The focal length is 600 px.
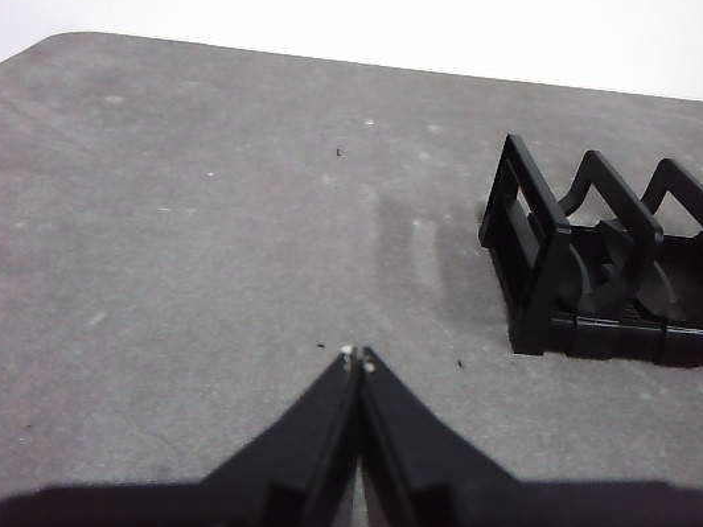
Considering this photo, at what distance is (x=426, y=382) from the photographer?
294mm

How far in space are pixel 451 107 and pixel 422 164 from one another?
0.519 feet

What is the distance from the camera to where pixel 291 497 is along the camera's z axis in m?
0.067

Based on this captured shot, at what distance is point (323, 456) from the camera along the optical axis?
0.281 feet

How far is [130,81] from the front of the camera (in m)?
0.590

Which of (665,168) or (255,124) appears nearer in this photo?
(665,168)

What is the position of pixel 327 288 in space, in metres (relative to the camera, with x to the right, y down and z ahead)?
(-0.014, 0.014, 0.346)

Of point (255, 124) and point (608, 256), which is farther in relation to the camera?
point (255, 124)

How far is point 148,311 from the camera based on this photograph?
314 mm

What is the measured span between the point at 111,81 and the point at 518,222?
1.414 ft

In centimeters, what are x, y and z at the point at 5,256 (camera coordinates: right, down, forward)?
(-19.2, -0.4, 33.8)

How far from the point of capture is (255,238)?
1.250ft

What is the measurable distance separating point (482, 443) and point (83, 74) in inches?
20.79

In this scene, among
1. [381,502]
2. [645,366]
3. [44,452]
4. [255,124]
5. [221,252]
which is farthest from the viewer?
[255,124]

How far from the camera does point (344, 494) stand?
0.354 ft

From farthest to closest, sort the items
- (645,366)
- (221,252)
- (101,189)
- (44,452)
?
(101,189) → (221,252) → (645,366) → (44,452)

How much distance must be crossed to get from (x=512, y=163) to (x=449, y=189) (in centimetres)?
10.4

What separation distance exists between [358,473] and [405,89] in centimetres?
59.3

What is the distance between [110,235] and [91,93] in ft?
0.824

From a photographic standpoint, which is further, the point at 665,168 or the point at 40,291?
the point at 665,168

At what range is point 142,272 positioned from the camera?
33.9 centimetres

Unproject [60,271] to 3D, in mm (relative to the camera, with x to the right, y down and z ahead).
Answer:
(-159, 4, 331)

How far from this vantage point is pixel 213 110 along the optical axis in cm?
55.0
